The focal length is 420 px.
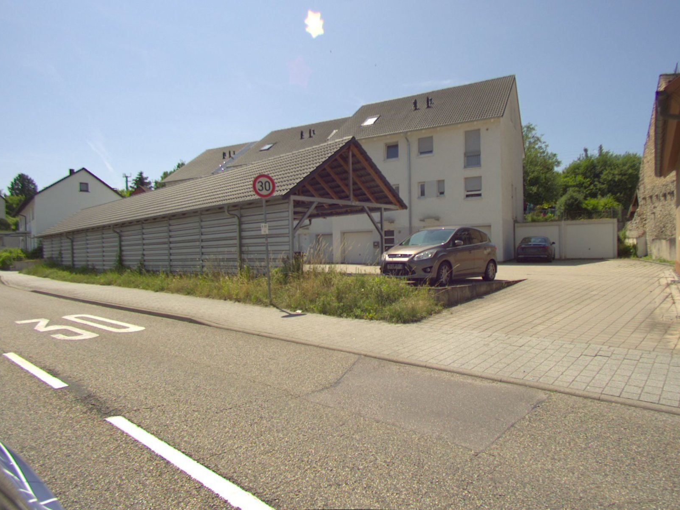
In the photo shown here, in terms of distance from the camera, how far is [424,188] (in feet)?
87.3

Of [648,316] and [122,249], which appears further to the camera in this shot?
[122,249]

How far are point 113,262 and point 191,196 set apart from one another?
7.98 metres

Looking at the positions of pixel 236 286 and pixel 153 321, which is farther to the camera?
pixel 236 286

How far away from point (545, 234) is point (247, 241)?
2137 cm

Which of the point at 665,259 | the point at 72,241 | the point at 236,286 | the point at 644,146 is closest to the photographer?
the point at 236,286

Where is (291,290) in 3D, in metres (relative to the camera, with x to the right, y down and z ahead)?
(-1.17, 0.85, 10.40)

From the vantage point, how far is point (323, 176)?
17.3 m

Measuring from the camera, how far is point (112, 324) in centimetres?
959

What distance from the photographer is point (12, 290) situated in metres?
20.1

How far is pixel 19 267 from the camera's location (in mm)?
37352

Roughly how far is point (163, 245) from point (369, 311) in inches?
514

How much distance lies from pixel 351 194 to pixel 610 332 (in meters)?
12.1

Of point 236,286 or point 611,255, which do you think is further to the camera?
point 611,255

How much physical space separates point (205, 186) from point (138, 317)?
959 centimetres

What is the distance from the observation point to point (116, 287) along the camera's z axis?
716 inches

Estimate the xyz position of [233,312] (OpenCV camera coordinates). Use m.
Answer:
(-2.48, 1.31, 9.96)

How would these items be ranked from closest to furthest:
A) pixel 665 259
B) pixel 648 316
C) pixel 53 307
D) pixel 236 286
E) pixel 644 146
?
pixel 648 316, pixel 236 286, pixel 53 307, pixel 665 259, pixel 644 146

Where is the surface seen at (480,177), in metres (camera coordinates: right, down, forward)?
(8.34, -4.45, 24.91)

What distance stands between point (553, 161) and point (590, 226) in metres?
19.9

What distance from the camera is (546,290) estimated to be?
11.0 metres

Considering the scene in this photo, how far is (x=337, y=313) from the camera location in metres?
9.14

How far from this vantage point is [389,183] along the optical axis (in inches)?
630
